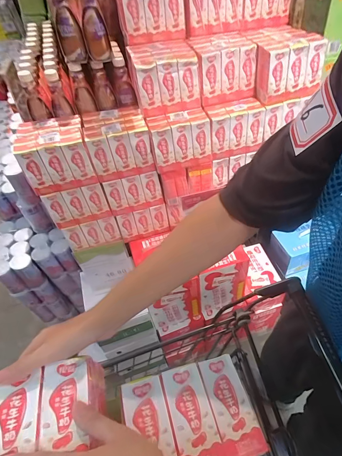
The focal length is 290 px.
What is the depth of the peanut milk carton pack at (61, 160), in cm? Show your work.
Opposite edges: (18, 162), (86, 146)
True size ≈ 19.8 cm
Size in the image = sqrt((86 - 18)^2 + (162 - 146)^2) = 70 px
Depth = focal length * true size / size in the image = 290 * 19.8 / 70 = 82.0 cm
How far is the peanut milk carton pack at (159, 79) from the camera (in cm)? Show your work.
Opposite edges: (158, 42), (168, 113)
True size ≈ 20.5 cm
Size in the image = sqrt((168 - 158)^2 + (113 - 42)^2) = 72 px
Depth = focal length * true size / size in the image = 290 * 20.5 / 72 = 82.6 cm
